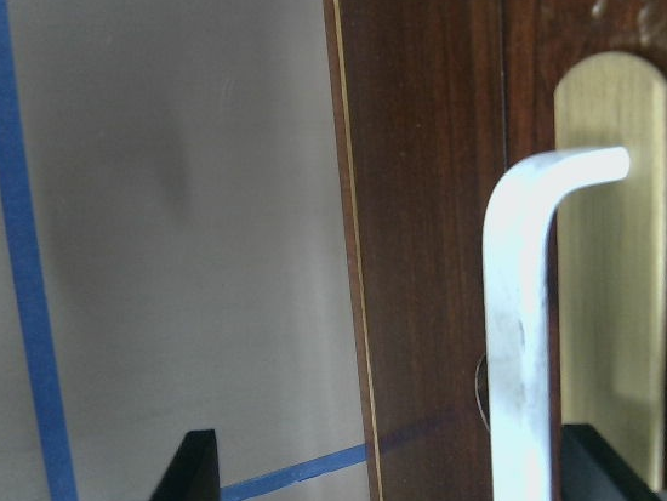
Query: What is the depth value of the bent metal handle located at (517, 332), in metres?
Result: 0.124 metres
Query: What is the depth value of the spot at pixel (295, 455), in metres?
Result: 0.282 metres
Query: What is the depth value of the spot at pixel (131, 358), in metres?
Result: 0.241 metres
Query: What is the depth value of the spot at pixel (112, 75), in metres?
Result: 0.222 metres
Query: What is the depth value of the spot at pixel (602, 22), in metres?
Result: 0.127 metres
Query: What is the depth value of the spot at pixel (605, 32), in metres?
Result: 0.126 metres
